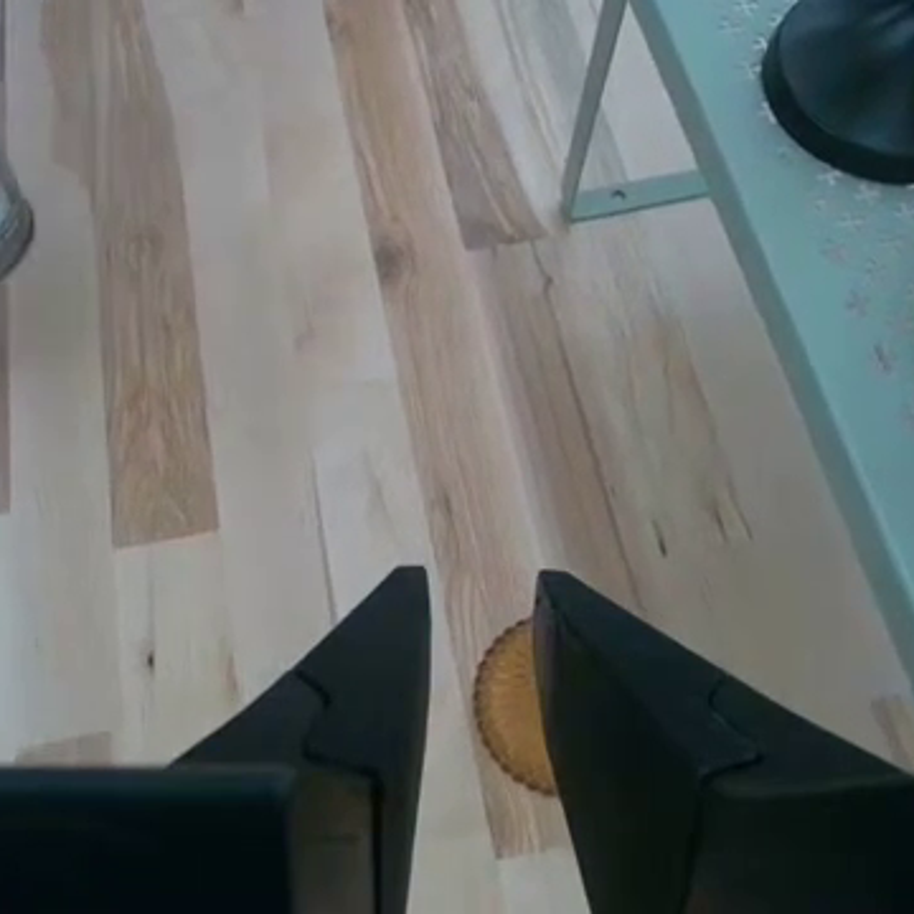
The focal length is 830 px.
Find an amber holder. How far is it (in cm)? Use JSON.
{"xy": [514, 719], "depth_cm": 31.9}
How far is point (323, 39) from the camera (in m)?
0.448
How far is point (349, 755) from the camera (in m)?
0.060
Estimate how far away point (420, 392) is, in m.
0.371
